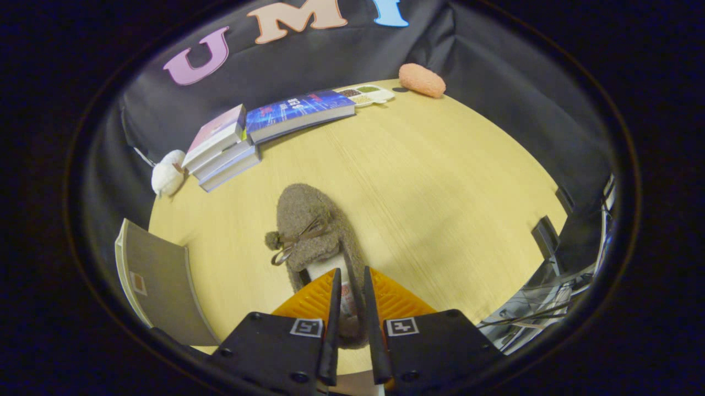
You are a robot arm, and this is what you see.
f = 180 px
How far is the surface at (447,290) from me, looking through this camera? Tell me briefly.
The z-distance from the camera to the surface at (447,290) is 0.189m.

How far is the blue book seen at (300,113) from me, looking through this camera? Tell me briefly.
The z-distance from the camera to the blue book seen at (300,113) is 0.359m.

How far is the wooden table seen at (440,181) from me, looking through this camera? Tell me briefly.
The z-distance from the camera to the wooden table seen at (440,181) is 0.279m.

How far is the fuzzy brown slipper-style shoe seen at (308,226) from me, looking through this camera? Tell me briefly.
The z-distance from the camera to the fuzzy brown slipper-style shoe seen at (308,226) is 0.183m.

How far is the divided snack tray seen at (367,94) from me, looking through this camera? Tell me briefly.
The z-distance from the camera to the divided snack tray seen at (367,94) is 0.466m.

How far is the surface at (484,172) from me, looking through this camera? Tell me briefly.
The z-distance from the camera to the surface at (484,172) is 0.280m.

